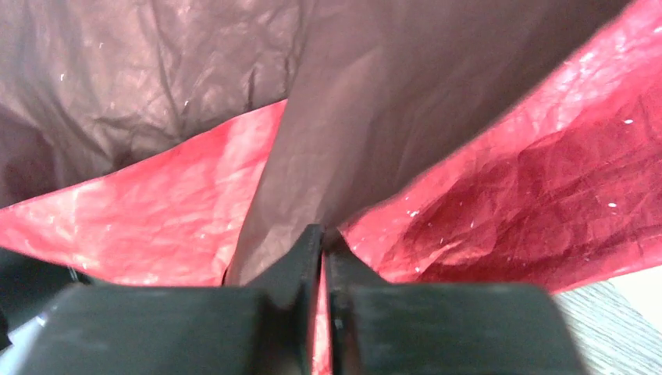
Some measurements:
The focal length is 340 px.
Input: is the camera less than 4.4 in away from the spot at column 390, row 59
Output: Nope
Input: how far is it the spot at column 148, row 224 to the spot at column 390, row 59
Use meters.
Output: 0.167
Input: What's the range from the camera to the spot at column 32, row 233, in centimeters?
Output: 20.1
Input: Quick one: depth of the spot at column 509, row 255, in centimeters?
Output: 13.7
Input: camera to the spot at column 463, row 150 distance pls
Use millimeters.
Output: 153
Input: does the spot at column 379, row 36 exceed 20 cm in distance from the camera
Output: Nope
